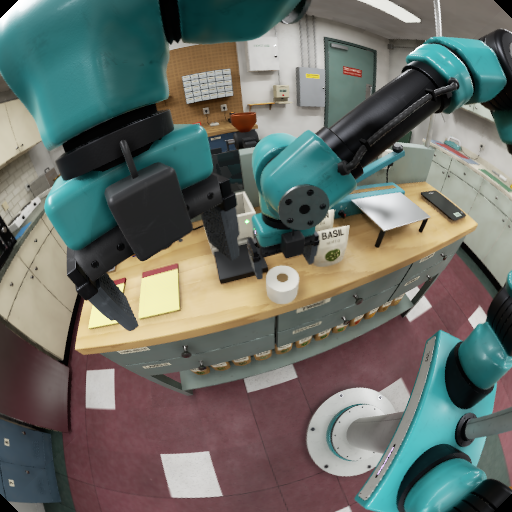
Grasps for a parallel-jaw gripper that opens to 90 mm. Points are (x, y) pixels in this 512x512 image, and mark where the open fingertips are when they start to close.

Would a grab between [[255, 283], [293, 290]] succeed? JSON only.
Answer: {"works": false, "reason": "finger_hits_object"}

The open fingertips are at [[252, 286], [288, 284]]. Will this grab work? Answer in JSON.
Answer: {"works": false, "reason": "finger_hits_object"}

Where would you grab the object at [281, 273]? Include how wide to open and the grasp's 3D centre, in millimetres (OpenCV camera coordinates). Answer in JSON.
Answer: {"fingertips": [[261, 286], [302, 287]], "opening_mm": 89, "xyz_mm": [57, 68, 454]}

